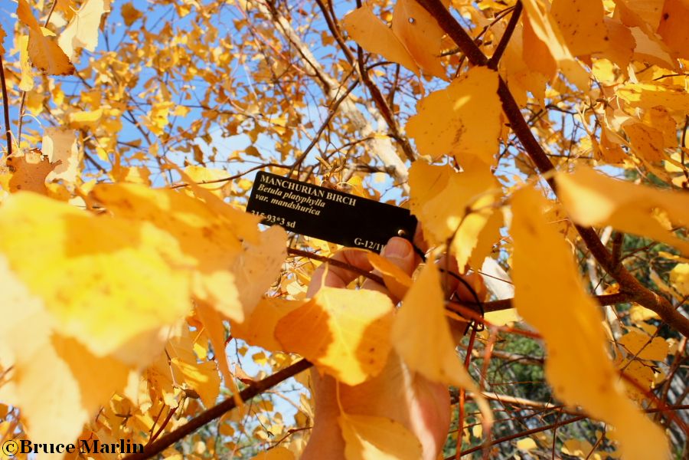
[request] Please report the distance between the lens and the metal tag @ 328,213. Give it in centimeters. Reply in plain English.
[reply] The metal tag @ 328,213 has a depth from the camera of 35.7 centimeters.
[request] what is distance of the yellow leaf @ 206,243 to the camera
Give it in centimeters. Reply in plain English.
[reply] The depth at the yellow leaf @ 206,243 is 19.8 centimeters.
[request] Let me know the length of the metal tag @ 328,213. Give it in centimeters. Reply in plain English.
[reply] The estimated length of the metal tag @ 328,213 is 8.9 centimeters.
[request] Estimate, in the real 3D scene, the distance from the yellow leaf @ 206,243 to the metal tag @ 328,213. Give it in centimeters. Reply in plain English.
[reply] Going straight from the yellow leaf @ 206,243 to the metal tag @ 328,213 covers 16.3 centimeters.
